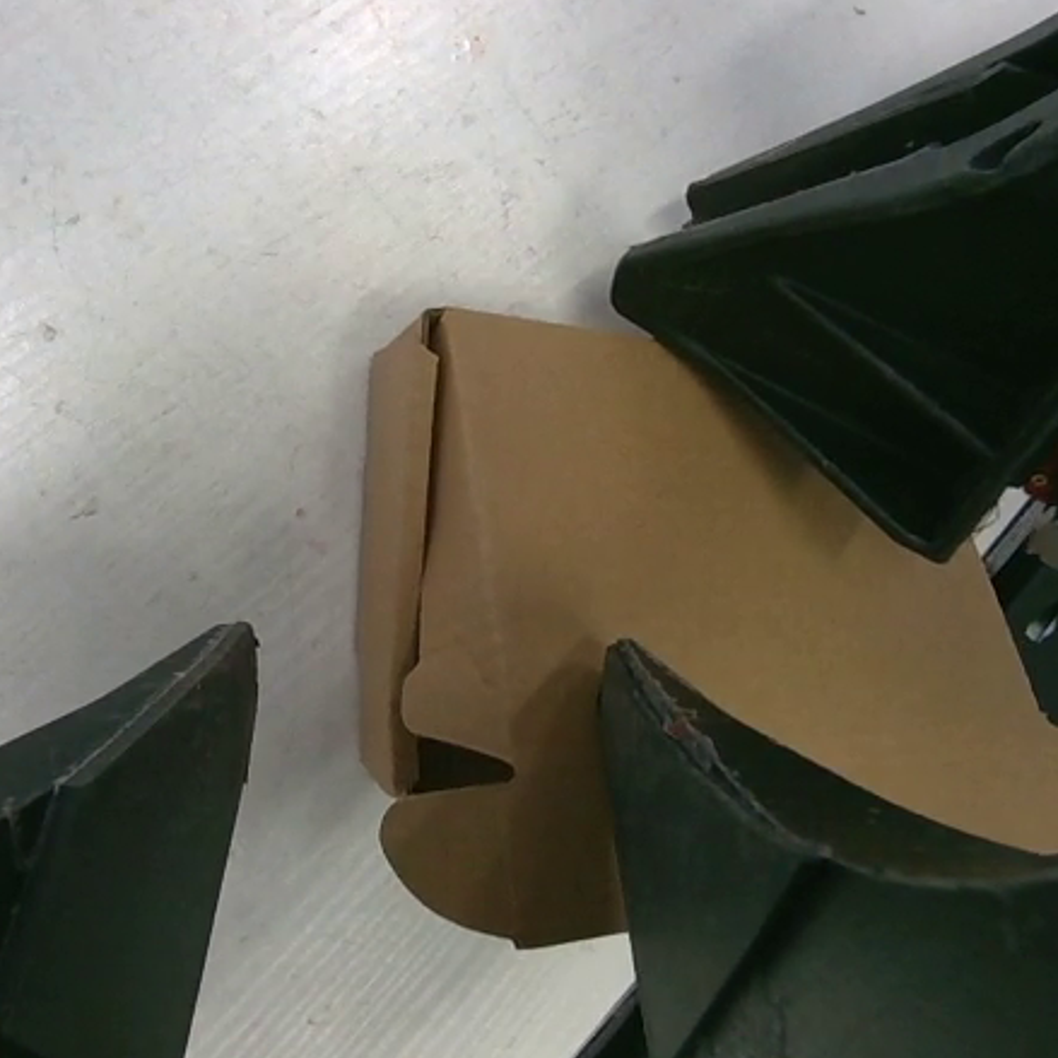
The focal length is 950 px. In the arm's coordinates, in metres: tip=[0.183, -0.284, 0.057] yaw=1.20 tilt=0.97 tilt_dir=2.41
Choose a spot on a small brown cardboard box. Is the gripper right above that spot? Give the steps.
Small brown cardboard box: at (569, 497)
Where the gripper would land: (367, 639)
Error right in the picture ≈ 0.028 m
Error up in the picture ≈ 0.026 m
Picture right, in the arm's axes = (cos(yaw), sin(yaw)) = (cos(1.20), sin(1.20)) = (0.362, 0.932)
Picture up, in the arm's axes = (-sin(yaw), cos(yaw)) = (-0.932, 0.362)
Move = error right × picture right + error up × picture up = 0.028 × (0.362, 0.932) + 0.026 × (-0.932, 0.362) = (-0.014, 0.036) m
Goal = tip + move = (0.183, -0.284) + (-0.014, 0.036) = (0.169, -0.248) m
Length of the move = √((-0.014)² + 0.036²) = 0.039 m
Lined up (within 0.02 m)? 0.039 ≥ 0.02, so no
